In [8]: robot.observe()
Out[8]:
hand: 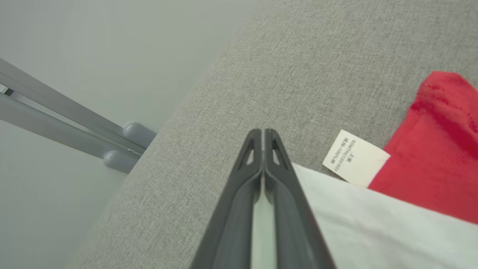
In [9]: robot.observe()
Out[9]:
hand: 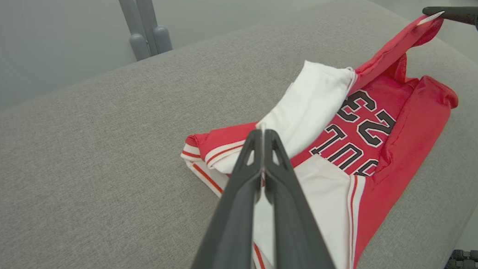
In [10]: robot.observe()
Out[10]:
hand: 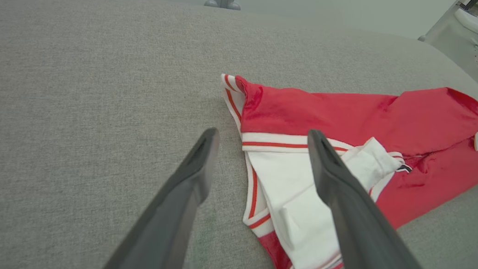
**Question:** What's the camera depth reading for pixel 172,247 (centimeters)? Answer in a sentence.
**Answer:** The camera is 6.5 cm from pixel 172,247.

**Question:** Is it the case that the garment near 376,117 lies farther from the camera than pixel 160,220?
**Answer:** yes

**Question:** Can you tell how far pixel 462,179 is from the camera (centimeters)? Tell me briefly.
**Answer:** Looks like 25.5 cm.

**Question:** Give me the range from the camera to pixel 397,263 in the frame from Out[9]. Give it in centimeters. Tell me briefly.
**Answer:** Somewhere near 24.1 cm.

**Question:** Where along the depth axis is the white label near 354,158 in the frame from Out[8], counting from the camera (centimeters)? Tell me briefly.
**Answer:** About 13.4 cm from the camera.

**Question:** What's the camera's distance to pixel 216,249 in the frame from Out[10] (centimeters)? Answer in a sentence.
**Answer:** The camera is 17.1 cm from pixel 216,249 in the frame from Out[10].

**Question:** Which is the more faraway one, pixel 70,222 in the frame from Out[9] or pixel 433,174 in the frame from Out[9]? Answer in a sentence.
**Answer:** Pixel 433,174 in the frame from Out[9] is the more distant one.

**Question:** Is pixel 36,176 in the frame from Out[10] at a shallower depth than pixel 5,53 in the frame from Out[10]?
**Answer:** yes

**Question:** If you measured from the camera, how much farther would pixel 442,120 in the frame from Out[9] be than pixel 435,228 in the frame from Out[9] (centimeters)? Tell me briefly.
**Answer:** by 6.6 cm

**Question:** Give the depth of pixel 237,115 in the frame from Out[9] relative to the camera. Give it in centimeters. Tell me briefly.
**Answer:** Close to 31.5 cm.

